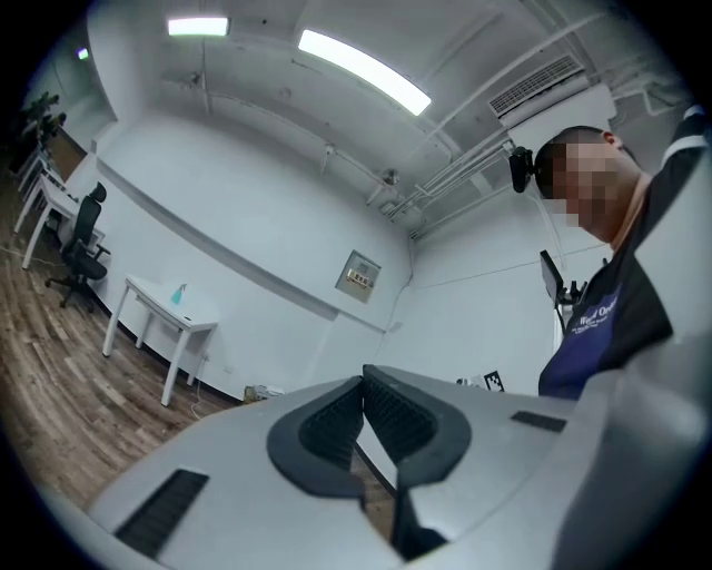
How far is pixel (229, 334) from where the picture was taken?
approx. 143.9 centimeters

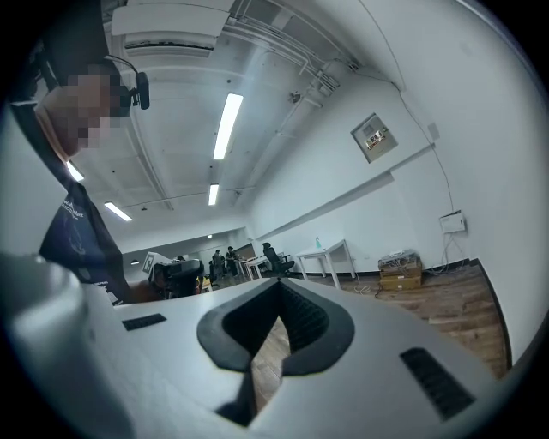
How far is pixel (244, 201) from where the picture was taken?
approx. 515.7 centimeters

